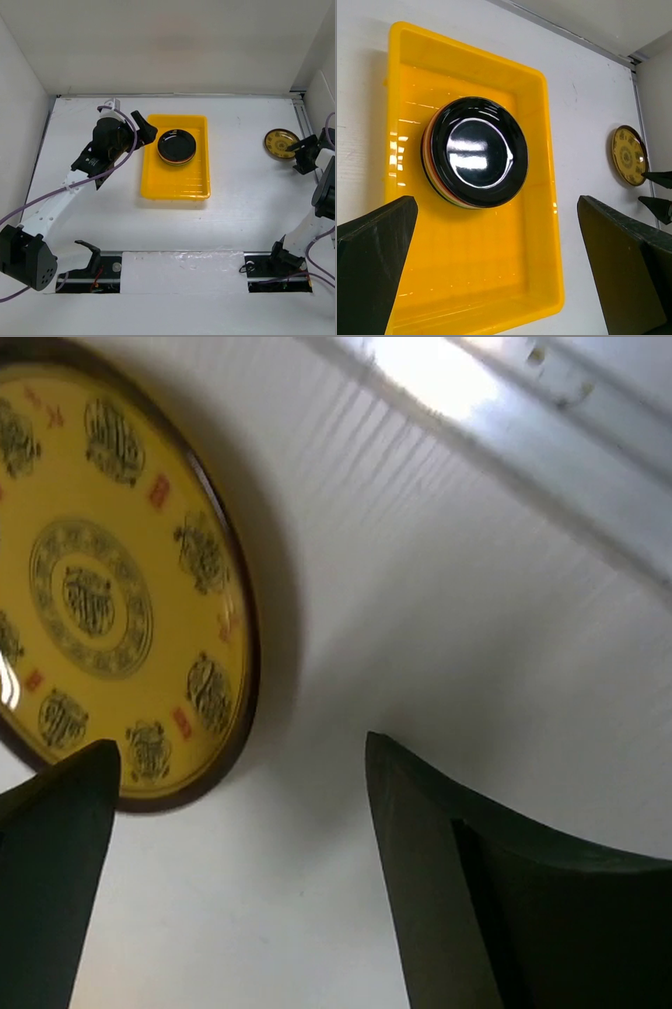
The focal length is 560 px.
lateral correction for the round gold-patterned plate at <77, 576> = left
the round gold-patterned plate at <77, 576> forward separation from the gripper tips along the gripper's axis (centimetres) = 5.9
